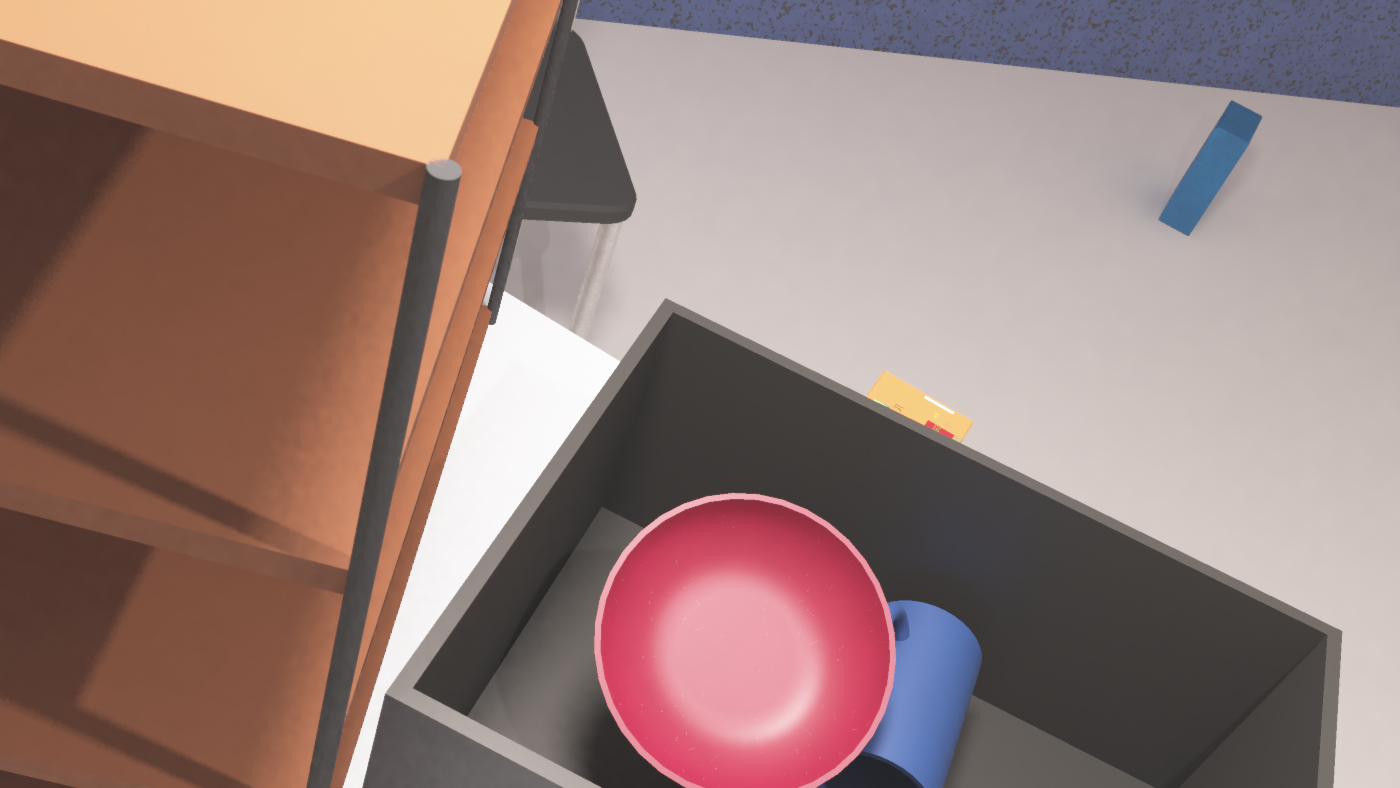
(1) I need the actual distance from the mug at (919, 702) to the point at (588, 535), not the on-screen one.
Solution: 22.9 cm
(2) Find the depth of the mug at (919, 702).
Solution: 79.0 cm
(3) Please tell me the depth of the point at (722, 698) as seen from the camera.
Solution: 76.1 cm
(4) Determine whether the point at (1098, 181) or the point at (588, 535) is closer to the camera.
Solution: The point at (588, 535)
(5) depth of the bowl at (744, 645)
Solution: 77.2 cm
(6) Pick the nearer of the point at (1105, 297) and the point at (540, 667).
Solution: The point at (540, 667)
